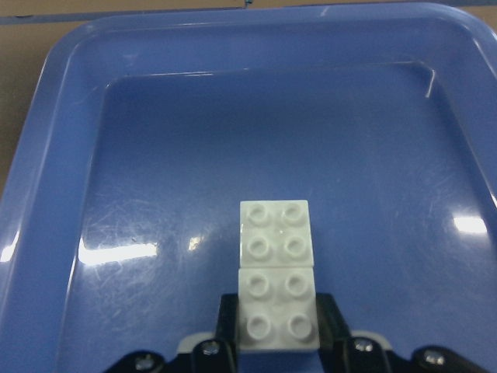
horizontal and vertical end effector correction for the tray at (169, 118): 61 millimeters left, then 93 millimeters up.
